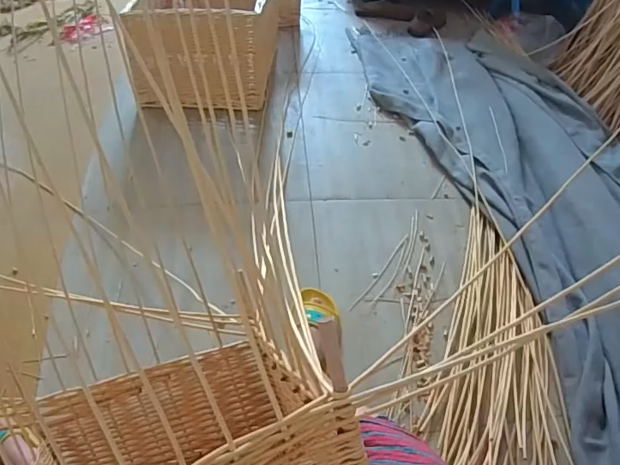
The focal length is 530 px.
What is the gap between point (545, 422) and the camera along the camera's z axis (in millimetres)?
913

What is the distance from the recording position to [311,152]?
1.411 m

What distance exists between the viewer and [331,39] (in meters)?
1.783

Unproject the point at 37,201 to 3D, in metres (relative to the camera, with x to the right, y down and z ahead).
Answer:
(-0.716, -0.103, 1.266)

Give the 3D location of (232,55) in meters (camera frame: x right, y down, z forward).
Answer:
(-0.200, -0.462, 1.313)

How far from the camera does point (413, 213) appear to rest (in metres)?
1.269

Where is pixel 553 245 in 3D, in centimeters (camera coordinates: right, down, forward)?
(57.5, 1.6, 116.1)

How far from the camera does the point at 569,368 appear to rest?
38.68 inches

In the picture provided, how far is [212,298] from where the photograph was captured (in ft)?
3.475

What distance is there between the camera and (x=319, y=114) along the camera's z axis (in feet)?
4.959

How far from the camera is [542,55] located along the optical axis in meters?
1.655

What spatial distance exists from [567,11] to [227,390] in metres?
1.830

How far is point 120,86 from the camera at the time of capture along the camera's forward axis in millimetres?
1562

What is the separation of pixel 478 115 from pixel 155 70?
0.957 meters
